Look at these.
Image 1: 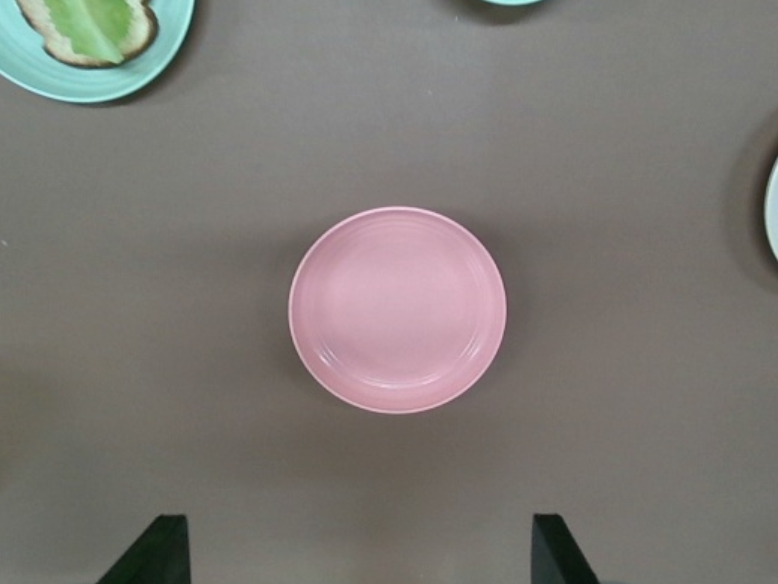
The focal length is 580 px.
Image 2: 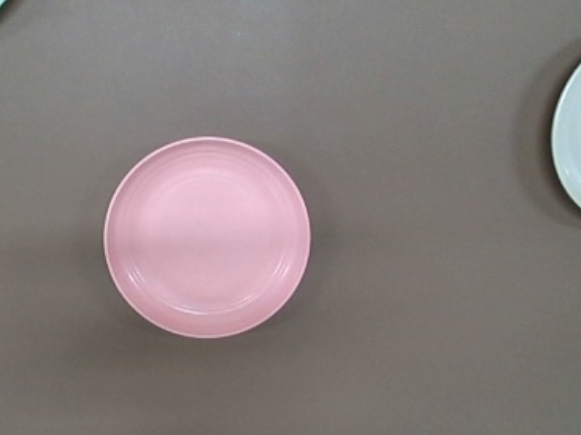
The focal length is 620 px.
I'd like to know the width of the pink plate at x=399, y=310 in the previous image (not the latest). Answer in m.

around 0.198 metres

